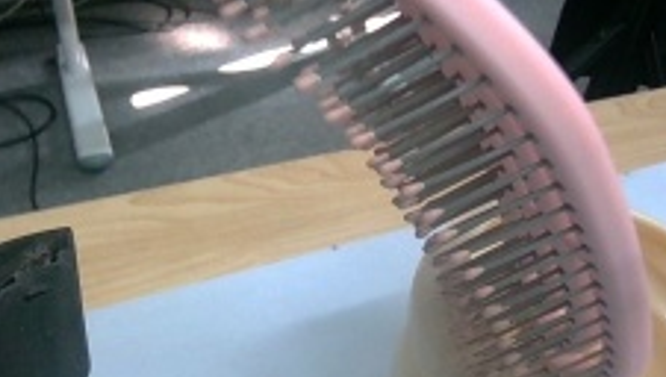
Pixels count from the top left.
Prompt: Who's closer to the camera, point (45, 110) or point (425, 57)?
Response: Between point (45, 110) and point (425, 57), the lens is nearest to point (425, 57).

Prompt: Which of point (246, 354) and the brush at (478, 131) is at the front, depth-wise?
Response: Looking at point (246, 354) and the brush at (478, 131), what sits nearer the lens is the brush at (478, 131).

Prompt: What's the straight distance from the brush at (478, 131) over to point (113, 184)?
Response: The real-world distance between the brush at (478, 131) and point (113, 184) is approximately 1318 mm.

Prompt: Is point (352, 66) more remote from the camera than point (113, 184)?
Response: no

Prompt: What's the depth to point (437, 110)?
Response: The z-distance from the camera to point (437, 110) is 85 mm.

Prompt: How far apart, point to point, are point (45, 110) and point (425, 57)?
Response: The distance from point (45, 110) to point (425, 57) is 1565 mm.

